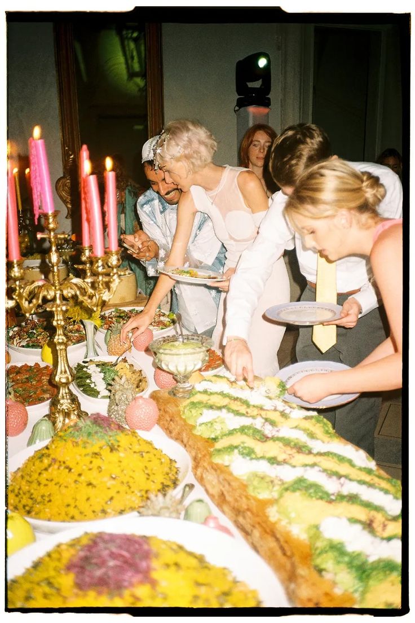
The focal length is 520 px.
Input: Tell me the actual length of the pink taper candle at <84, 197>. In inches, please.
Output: 8.0 inches.
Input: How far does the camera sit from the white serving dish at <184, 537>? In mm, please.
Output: 820 millimetres.
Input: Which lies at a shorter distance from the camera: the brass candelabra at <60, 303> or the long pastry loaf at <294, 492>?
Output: The long pastry loaf.
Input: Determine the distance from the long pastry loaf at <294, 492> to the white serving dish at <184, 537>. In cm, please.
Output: 18.8 centimetres.
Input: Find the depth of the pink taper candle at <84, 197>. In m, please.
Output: 1.083 metres.
